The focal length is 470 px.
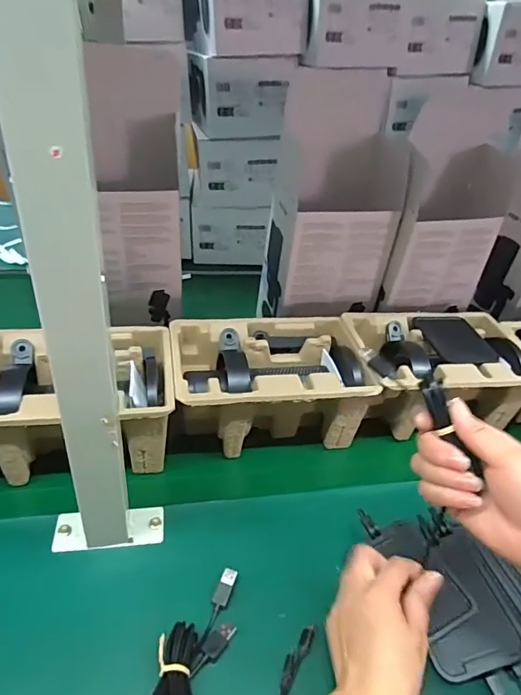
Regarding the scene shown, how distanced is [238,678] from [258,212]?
0.690m

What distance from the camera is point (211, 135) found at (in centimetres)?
77.4

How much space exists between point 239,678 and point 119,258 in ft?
1.609

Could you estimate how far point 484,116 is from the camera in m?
0.829

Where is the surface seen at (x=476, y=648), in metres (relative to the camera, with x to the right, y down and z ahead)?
(0.180, 0.250, 0.390)

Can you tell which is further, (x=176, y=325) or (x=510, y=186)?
(x=510, y=186)

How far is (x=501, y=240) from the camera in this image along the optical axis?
2.360 ft

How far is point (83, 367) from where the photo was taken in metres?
0.316

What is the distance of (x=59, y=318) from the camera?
0.948ft

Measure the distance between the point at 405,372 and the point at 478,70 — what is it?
0.600 metres

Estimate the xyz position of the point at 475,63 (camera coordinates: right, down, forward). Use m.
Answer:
(0.366, -0.483, 0.798)

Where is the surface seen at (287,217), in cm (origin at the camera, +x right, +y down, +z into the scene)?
(3.6, -17.0, 61.2)

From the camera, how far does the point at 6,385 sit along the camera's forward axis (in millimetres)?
459

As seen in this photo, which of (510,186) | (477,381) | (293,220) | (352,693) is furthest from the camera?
(510,186)

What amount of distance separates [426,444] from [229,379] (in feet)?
0.750

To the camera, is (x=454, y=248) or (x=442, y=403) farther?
(x=454, y=248)

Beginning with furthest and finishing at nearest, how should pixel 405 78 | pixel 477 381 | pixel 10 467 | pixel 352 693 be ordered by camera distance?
pixel 405 78 → pixel 477 381 → pixel 10 467 → pixel 352 693

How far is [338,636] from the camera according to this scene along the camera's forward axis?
36.0 centimetres

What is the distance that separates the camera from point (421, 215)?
2.550 feet

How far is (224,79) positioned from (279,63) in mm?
89

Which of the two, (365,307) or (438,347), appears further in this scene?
(365,307)

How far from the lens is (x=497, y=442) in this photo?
0.329 m

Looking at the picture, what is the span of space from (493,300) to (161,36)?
2.182ft
